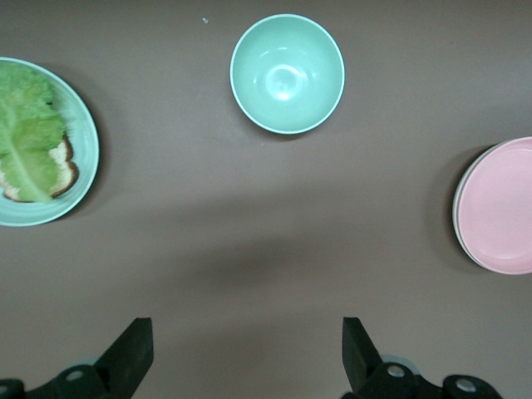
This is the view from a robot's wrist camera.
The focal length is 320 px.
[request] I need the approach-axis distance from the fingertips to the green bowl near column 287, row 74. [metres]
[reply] 0.266m
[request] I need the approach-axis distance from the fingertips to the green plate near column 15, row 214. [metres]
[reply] 0.245m
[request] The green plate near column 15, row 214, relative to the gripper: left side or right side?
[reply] Left
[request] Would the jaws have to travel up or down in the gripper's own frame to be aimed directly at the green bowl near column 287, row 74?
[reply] Up
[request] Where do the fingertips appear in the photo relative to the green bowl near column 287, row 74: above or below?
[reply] Below
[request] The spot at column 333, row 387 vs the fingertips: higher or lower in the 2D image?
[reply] Lower
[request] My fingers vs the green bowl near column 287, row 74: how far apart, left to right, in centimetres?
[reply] Right 3.4cm
